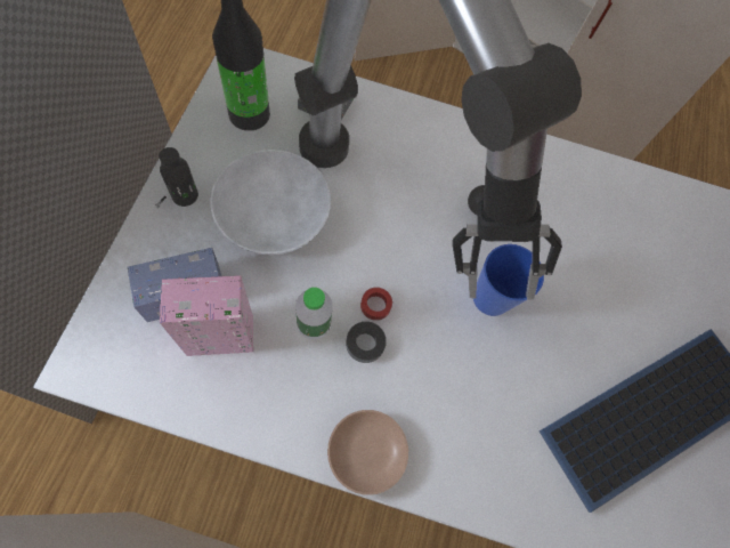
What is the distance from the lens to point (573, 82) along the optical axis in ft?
1.527

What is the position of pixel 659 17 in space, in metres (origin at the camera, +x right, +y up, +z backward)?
(0.816, 0.709, -1.545)

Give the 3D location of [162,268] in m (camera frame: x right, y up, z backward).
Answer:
(-0.300, 0.008, -0.827)

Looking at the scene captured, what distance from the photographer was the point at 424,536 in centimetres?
154.7

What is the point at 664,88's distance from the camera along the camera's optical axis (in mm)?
1742

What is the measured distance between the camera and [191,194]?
0.929 metres

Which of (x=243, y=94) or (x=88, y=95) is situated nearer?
(x=243, y=94)

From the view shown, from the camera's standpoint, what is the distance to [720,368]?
0.906 metres

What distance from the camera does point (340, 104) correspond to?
893mm

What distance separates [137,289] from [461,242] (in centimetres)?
48.1

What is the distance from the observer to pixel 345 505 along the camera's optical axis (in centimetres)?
155.9

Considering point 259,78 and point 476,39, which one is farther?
point 259,78

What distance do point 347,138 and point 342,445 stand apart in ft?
1.710

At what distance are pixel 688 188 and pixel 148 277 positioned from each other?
3.199ft

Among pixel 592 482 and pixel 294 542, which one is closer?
pixel 592 482

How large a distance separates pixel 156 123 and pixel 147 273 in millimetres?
729

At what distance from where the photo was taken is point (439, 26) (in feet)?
6.981
